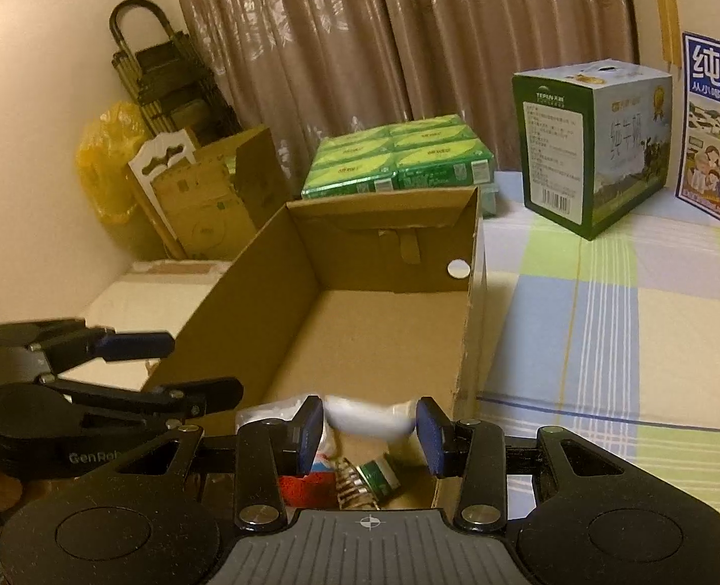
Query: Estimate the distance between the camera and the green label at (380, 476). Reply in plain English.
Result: The camera sees the green label at (380, 476) at a depth of 24.7 centimeters.
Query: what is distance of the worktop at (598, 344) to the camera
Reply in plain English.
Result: The image puts the worktop at (598, 344) at a depth of 31.2 centimeters.
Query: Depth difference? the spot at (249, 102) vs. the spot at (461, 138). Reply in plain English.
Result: Along the optical axis, the spot at (249, 102) is offset behind the spot at (461, 138) by 114.8 centimeters.
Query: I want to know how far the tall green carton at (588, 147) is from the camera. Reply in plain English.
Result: The estimated depth of the tall green carton at (588, 147) from the camera is 35.4 centimeters.
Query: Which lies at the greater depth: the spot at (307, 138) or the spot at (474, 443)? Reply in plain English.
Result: Of the spot at (307, 138) and the spot at (474, 443), the one farther from the camera is the spot at (307, 138).
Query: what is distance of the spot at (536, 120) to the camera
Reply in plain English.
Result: In camera coordinates, the spot at (536, 120) has a depth of 40.4 centimeters.
